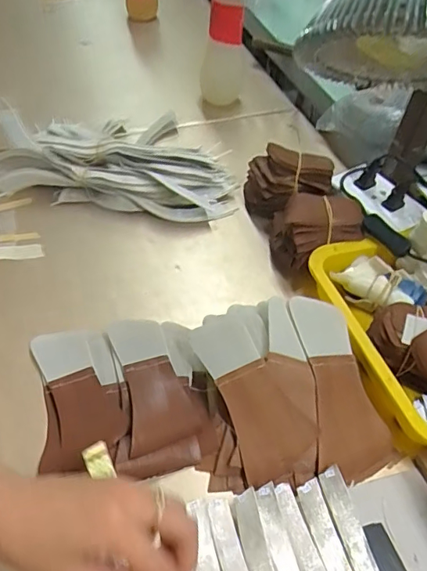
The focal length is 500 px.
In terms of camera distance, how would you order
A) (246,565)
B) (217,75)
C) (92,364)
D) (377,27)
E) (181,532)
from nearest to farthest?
(377,27)
(181,532)
(246,565)
(92,364)
(217,75)

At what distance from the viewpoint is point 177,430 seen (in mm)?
424

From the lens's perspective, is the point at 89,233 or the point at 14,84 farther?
the point at 14,84

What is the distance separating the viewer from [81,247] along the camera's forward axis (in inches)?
23.31

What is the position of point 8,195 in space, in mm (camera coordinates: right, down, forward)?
(-267, -116, 643)

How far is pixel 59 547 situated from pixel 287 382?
0.245 metres

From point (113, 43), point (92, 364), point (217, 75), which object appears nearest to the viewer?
point (92, 364)

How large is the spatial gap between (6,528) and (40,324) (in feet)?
0.891

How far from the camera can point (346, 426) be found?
432 millimetres

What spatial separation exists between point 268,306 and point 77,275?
0.227 meters

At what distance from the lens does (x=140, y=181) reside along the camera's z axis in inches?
25.26

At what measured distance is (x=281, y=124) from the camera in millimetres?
803

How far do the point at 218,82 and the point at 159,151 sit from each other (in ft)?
0.919

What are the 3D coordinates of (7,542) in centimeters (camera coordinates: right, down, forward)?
(-11.4, 14.2, 25.4)

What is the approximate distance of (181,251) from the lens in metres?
0.603

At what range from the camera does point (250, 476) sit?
411 mm

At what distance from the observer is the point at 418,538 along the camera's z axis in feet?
1.297

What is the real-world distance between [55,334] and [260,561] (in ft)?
0.951

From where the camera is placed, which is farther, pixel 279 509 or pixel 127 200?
pixel 127 200

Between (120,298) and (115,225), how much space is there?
129 millimetres

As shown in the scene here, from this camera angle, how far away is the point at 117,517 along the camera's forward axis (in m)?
0.260

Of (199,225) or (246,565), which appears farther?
(199,225)

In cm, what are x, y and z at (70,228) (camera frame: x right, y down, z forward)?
(-17.7, -7.0, 61.5)
